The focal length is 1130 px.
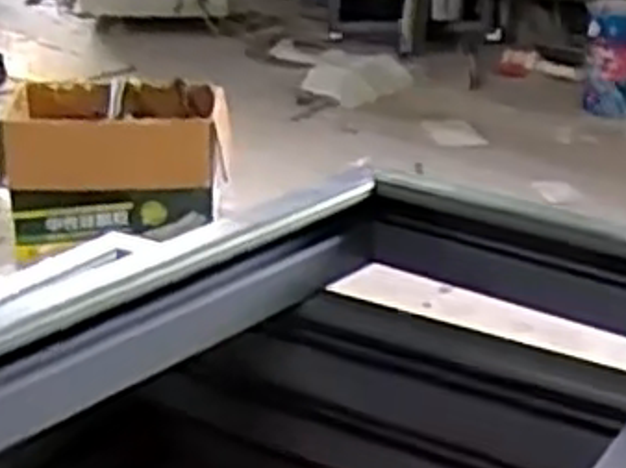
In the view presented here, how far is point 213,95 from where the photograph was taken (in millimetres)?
1899

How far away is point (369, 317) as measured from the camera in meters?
0.856

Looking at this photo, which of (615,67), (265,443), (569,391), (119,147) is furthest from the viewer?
(615,67)

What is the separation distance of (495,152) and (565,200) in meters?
0.251

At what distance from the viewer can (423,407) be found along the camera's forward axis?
0.867 m

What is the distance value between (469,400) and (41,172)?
1.104m

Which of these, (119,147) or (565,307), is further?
(119,147)

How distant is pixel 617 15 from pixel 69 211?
1.449 m

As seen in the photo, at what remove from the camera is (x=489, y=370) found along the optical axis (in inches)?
32.07

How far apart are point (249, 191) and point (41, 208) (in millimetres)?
460

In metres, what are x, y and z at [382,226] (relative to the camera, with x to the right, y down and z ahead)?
(0.056, -0.006, 0.916)

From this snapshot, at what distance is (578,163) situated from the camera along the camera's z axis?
8.072 feet

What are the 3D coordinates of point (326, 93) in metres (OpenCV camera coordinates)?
(0.036, -0.354, 2.894)

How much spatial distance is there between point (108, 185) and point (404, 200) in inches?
37.58

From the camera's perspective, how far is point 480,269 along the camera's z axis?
88.0cm

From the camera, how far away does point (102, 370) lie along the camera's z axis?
72.5cm

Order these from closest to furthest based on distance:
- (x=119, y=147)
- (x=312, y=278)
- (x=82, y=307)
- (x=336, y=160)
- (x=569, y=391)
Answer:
(x=82, y=307)
(x=569, y=391)
(x=312, y=278)
(x=119, y=147)
(x=336, y=160)

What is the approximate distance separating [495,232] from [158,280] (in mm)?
274

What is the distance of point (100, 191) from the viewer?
5.900 feet

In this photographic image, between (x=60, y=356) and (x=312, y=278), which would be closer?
(x=60, y=356)

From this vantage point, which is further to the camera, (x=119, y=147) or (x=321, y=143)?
(x=321, y=143)

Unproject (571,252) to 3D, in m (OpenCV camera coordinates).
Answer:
(0.191, 0.013, 0.829)

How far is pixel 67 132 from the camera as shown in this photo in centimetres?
177.3
